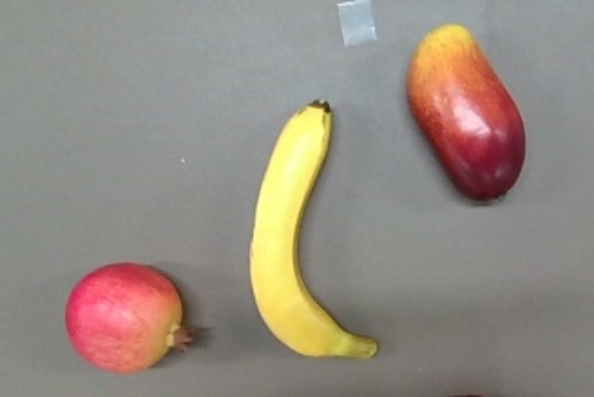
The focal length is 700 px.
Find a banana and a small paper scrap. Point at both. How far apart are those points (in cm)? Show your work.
Banana: pixel (283, 243), depth: about 49.1 cm
Small paper scrap: pixel (357, 22), depth: about 50.0 cm
Difference in the image plane: about 16.6 cm
Depth difference = 50.0 - 49.1 = 0.9 cm
Distance = sqrt(difference in the image plane^2 + depth difference^2) = sqrt(16.6^2 + 0.9^2) = 16.6 cm
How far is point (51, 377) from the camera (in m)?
0.542
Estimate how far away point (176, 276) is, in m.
0.529
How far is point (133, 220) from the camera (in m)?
0.523
